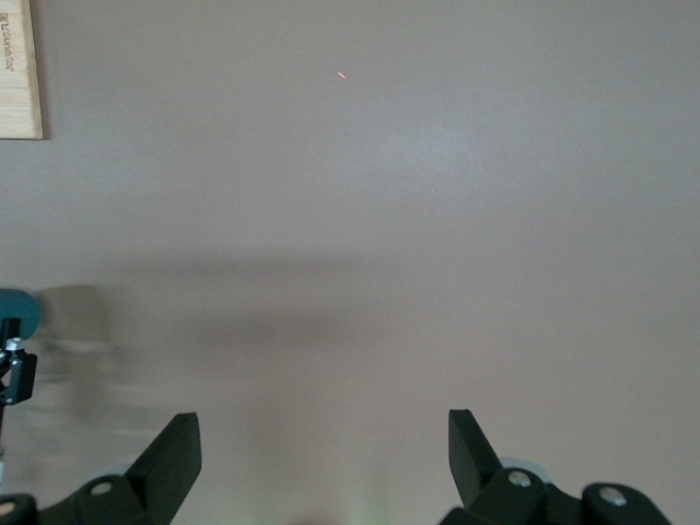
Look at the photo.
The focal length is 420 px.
From where the picture was taken, the cup at pixel <18, 313> is about 554 mm away.
Along the camera's viewing axis, the spot at <404, 232> is 590 mm out.
distance from the spot at <248, 108> to the spot at <569, 289> is roughly 510 mm
The cup at pixel <18, 313> and the spot at <681, 94> are 917 mm apart.
In camera coordinates, the spot at <50, 464> has a depth of 672 mm.
In camera coordinates, the spot at <681, 94> has a depth of 546 mm.
Looking through the camera, the spot at <634, 504> is about 92 mm away.
Along the camera's viewing axis, the spot at <248, 108> is 569 mm out.
